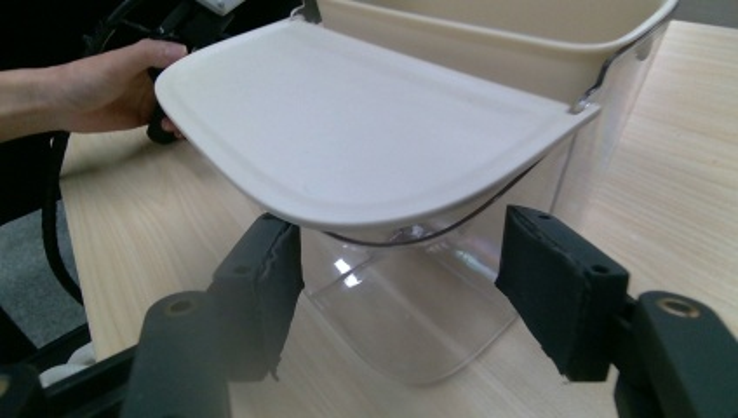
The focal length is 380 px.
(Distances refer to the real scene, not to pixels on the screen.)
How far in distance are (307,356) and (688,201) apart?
25.1 cm

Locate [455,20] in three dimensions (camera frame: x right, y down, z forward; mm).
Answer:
(49, -107, 214)

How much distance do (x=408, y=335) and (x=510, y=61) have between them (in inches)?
5.56

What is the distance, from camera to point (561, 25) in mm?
173

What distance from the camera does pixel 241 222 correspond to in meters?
0.28

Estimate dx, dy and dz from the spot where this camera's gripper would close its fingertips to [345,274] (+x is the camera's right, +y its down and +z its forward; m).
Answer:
(-0.023, 0.034, 0.123)

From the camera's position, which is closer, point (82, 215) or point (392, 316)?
point (392, 316)

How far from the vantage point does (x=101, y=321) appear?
0.773ft

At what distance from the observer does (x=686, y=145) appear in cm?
27.4

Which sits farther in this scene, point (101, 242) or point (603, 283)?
point (101, 242)

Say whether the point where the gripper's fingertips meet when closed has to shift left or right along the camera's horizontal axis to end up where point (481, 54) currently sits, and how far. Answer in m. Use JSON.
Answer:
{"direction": "right", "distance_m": 0.029}

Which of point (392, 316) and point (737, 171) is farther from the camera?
point (737, 171)

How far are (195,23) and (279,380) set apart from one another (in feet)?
0.89

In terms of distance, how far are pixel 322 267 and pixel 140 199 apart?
19.0cm

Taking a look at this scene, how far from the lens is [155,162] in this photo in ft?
1.19

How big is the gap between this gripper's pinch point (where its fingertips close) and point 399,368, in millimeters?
106

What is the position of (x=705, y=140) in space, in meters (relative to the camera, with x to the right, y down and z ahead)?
(0.248, -0.050, 0.276)

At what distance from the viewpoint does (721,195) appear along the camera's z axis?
9.31 inches

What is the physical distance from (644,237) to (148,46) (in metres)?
0.36

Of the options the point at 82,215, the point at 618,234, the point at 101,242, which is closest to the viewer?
the point at 618,234

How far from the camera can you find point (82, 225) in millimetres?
308

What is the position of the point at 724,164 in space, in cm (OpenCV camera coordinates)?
(24.2, -3.0, 25.5)

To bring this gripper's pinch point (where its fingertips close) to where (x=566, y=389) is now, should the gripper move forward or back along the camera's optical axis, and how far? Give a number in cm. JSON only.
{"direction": "forward", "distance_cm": 5.8}

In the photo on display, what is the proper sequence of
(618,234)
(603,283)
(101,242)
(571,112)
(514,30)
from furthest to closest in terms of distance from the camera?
1. (101,242)
2. (618,234)
3. (514,30)
4. (571,112)
5. (603,283)

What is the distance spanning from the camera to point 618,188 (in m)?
0.25

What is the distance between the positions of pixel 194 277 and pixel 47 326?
1.16 m

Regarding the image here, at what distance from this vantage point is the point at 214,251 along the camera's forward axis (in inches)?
10.46
